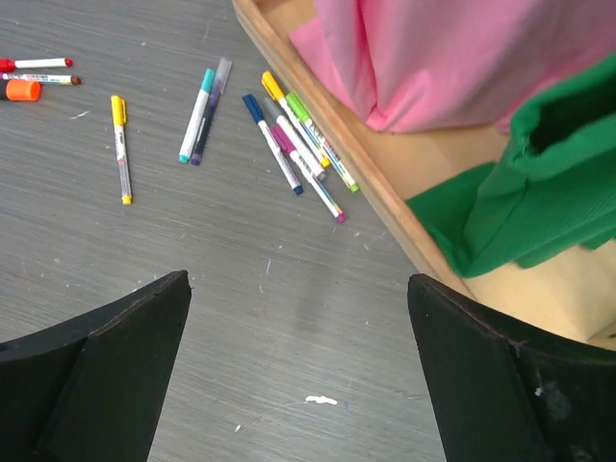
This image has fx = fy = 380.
### What's the remaining forward stroke to the wooden tray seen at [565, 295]?
[A] 221 mm [B] 118 mm
[B] 118 mm

### How deep is the teal pen cap seen at [208, 79] relative to the fingertips, in the gripper's pointing direction?
[A] 700 mm [B] 188 mm [C] 362 mm
[C] 362 mm

### Estimate how much forward motion is left before the fingertips draw level with the yellow pen cap seen at [268, 81].
[A] 352 mm [B] 1603 mm [C] 583 mm [D] 967 mm
[A] 352 mm

### Is the robot's tool lined up with the yellow pen cap seen at [268, 81], allowing 50 mm of error?
[A] No [B] Yes
[A] No

